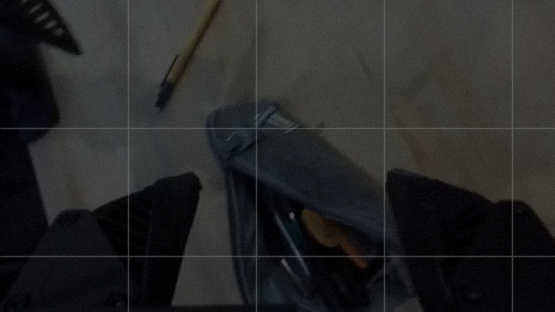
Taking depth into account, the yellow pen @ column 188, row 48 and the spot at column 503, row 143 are 330 mm apart.
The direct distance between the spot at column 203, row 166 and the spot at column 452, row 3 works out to 289 mm.
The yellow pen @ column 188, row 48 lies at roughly 460 mm from the camera.
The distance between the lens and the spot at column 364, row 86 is 374 mm.
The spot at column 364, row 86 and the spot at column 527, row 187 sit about 157 mm from each other.
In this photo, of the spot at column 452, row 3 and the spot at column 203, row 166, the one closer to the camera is the spot at column 452, row 3.
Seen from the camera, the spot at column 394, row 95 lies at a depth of 362 mm.
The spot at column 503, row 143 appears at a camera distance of 320 mm.
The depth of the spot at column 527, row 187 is 311 mm.
